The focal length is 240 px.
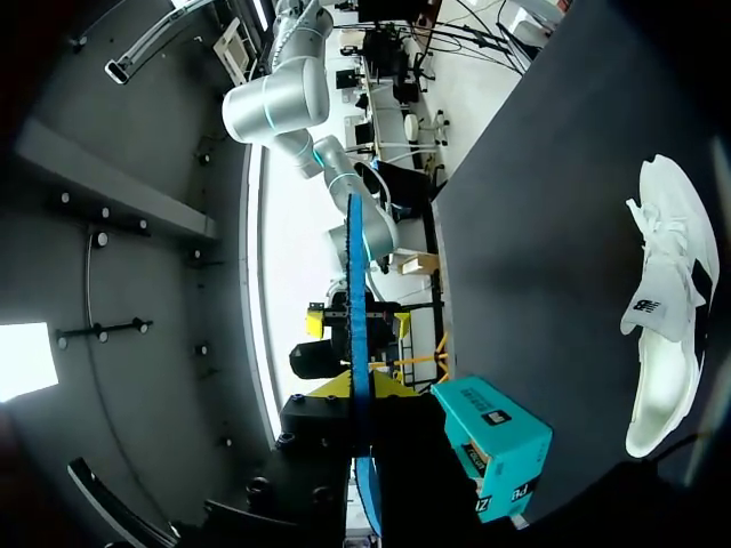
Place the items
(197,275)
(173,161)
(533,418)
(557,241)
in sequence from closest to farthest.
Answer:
(557,241) → (533,418) → (173,161) → (197,275)

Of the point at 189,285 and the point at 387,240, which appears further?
the point at 189,285

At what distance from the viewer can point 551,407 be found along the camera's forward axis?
31.3 cm

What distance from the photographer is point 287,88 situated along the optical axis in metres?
0.27

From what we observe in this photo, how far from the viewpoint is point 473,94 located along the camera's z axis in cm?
146.4

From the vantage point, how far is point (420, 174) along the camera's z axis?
2.52 meters

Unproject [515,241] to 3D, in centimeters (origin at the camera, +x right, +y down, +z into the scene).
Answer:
(33.4, -8.5, 45.0)

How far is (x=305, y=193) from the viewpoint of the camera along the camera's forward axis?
3277mm

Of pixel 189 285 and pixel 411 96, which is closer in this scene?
pixel 189 285

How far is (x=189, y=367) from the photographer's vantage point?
2310 millimetres

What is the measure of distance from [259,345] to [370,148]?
303.7cm

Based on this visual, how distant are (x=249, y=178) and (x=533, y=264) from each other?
3509 millimetres

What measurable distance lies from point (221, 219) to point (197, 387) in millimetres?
2327

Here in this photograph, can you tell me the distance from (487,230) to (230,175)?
141.61 inches

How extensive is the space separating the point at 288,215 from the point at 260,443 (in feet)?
11.44

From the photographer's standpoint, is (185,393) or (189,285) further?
(189,285)

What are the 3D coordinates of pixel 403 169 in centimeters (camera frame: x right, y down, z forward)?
(43.1, -118.1, 236.5)

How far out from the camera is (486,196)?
548mm

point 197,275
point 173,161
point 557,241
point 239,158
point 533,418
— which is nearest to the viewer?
point 557,241

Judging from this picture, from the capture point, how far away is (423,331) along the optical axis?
3246 millimetres

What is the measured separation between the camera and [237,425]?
277.6cm

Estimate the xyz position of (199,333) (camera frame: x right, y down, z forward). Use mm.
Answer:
(-2223, 731, 2666)

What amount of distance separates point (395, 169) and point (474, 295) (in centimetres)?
196.5
